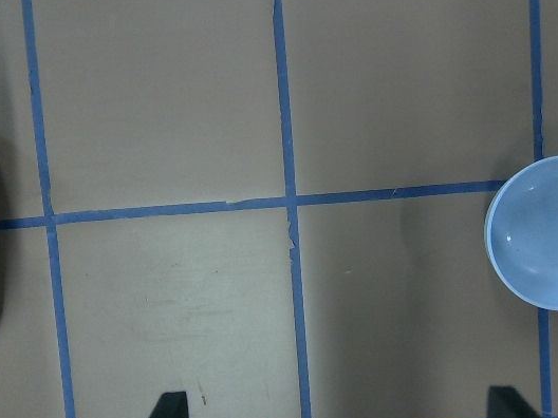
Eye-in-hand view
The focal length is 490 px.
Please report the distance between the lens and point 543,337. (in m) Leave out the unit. 0.472
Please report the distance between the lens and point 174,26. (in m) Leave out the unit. 0.479
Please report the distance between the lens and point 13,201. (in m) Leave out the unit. 0.495
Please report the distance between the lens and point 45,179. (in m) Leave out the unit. 0.492
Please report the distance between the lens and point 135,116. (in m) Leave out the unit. 0.485
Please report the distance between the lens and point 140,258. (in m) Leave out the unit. 0.490
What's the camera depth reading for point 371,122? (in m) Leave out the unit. 0.472
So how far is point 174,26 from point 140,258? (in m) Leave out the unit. 0.227
